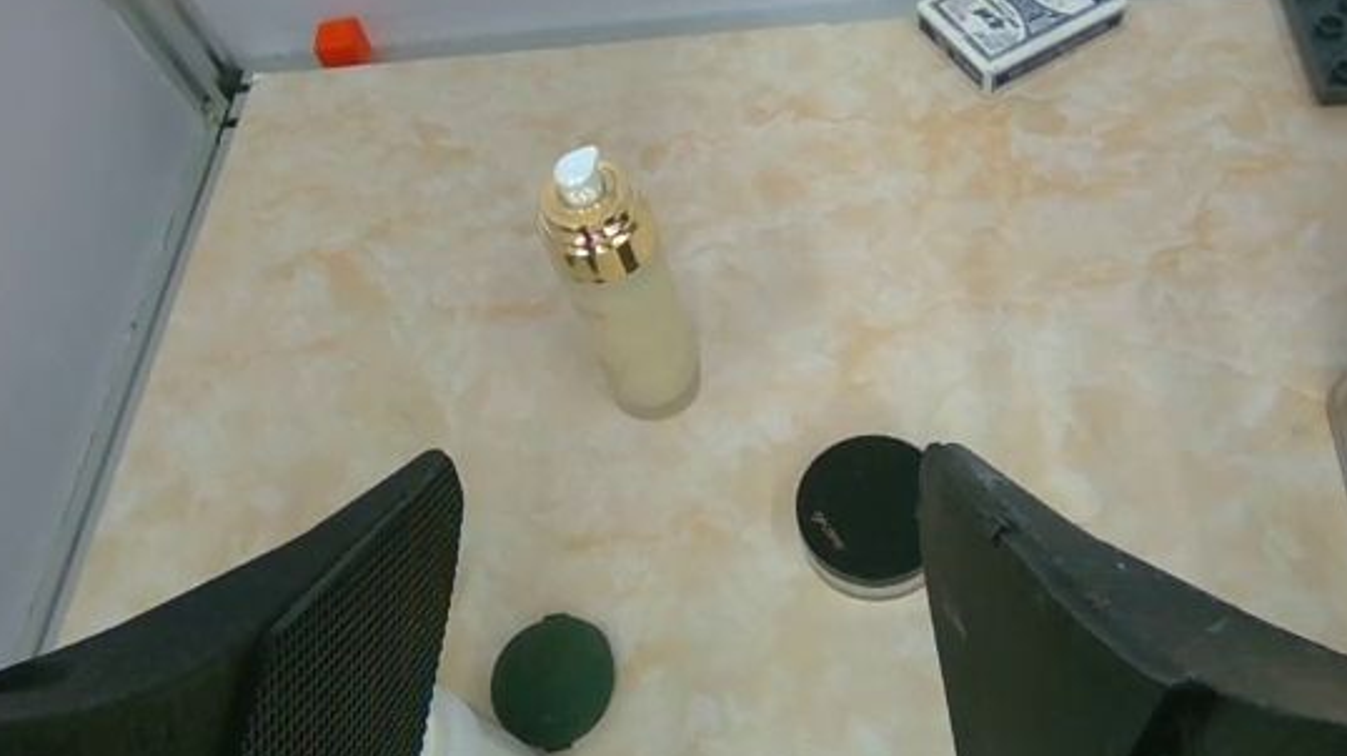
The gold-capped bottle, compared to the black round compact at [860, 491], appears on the left side in the image.
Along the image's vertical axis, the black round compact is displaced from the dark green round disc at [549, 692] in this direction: up.
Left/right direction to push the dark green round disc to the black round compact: right.
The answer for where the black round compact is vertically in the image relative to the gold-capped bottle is down.
